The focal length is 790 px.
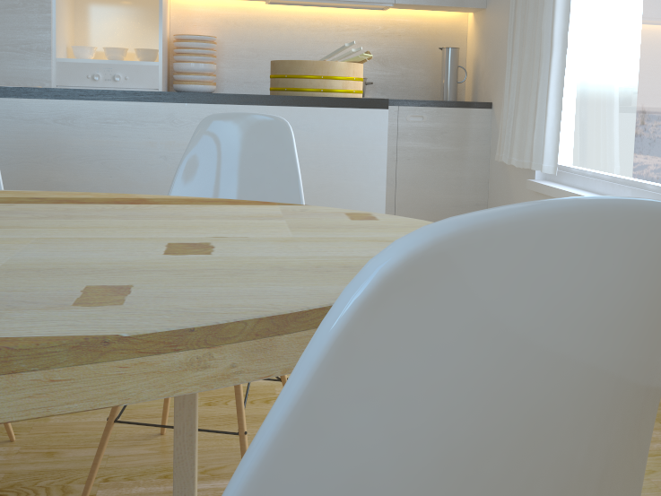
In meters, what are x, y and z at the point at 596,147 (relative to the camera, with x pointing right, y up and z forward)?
(1.26, 0.47, 3.66)

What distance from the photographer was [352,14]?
5.21 m

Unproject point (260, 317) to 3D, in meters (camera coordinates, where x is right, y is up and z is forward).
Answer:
(-0.07, -0.07, 0.82)

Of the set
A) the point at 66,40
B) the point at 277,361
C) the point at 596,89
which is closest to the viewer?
the point at 277,361

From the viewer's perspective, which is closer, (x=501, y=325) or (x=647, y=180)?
(x=501, y=325)

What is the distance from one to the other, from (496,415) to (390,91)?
200 inches

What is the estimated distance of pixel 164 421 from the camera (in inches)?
89.7

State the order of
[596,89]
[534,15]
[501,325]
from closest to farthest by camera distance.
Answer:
[501,325] < [596,89] < [534,15]

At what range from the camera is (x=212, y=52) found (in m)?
4.93

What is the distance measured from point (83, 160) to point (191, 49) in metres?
2.18

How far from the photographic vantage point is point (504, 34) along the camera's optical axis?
461 centimetres

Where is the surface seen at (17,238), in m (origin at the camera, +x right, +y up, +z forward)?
(-0.46, 0.02, 1.20)

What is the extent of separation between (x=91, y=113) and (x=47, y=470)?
50.4 inches

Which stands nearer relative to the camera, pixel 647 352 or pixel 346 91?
pixel 647 352

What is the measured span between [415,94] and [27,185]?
10.2ft

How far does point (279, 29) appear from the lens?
5.17m

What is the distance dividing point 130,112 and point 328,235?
1785 millimetres

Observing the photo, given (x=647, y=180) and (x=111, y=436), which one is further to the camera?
(x=647, y=180)

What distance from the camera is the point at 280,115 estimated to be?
2924 millimetres

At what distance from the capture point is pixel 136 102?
2.85 meters

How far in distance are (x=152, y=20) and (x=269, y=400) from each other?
3.30 m

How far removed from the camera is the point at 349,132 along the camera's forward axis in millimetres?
2967

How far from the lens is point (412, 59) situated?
532 cm
